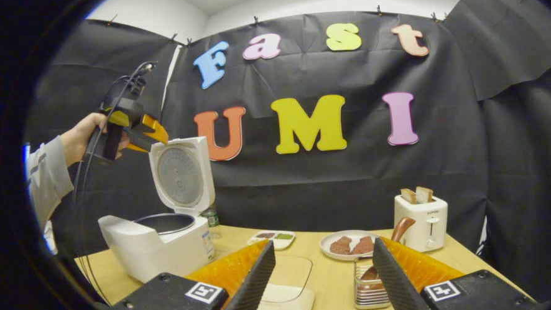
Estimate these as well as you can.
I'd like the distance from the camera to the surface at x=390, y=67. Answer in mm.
807
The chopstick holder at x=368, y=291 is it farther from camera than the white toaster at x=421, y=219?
No
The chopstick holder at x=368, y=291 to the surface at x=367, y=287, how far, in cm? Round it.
1
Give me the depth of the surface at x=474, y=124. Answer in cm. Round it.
61
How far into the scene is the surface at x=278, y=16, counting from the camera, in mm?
1060
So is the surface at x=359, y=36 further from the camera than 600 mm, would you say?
Yes
